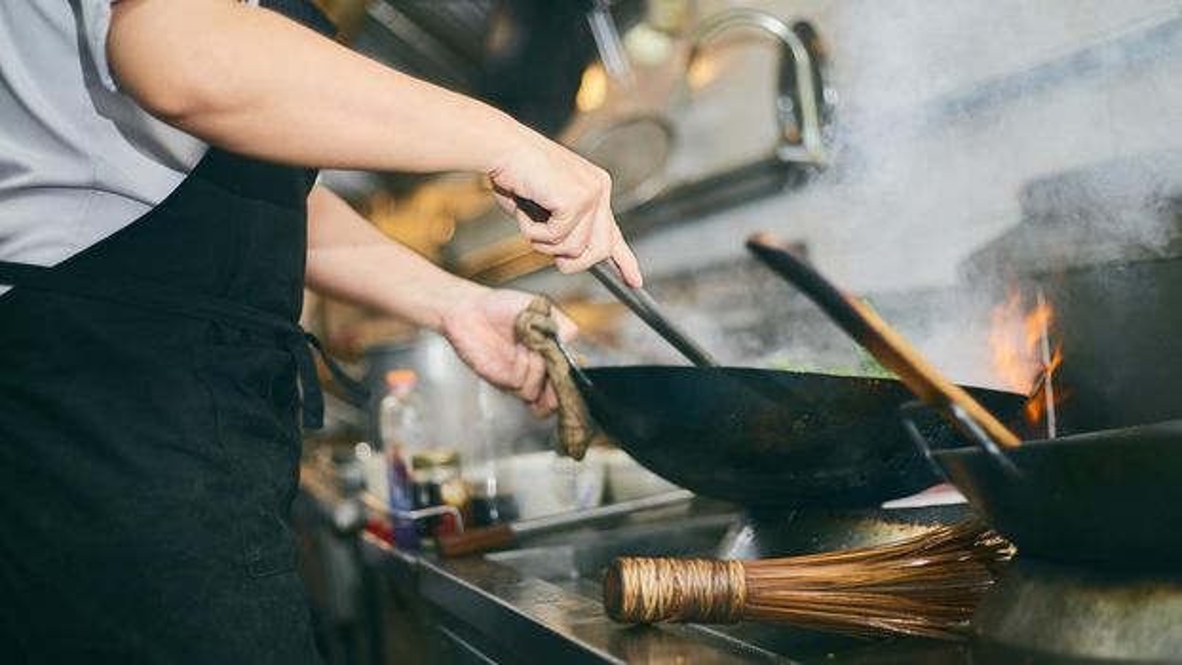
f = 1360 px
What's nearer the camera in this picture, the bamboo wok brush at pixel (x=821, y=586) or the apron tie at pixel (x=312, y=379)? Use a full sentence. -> In the comparison between the bamboo wok brush at pixel (x=821, y=586) and the apron tie at pixel (x=312, y=379), the closer to the camera is the bamboo wok brush.
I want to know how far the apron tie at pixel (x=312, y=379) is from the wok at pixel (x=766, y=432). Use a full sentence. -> Measured in 3D, the distance from the apron tie at pixel (x=312, y=379) to the wok at pixel (x=766, y=432) is 40.8 cm.
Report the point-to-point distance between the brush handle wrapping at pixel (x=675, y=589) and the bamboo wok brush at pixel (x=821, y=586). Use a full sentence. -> The 3D distance between the brush handle wrapping at pixel (x=675, y=589) and the bamboo wok brush at pixel (x=821, y=586) comes to 10.0 cm.
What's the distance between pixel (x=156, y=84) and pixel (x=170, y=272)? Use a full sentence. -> In the real scene, pixel (x=156, y=84) and pixel (x=170, y=272) are separated by 17.9 cm, point to point.
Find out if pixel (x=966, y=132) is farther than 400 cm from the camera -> No.
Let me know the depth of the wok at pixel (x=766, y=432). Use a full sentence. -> The z-distance from the camera to the wok at pixel (x=766, y=432) is 104.1 cm.
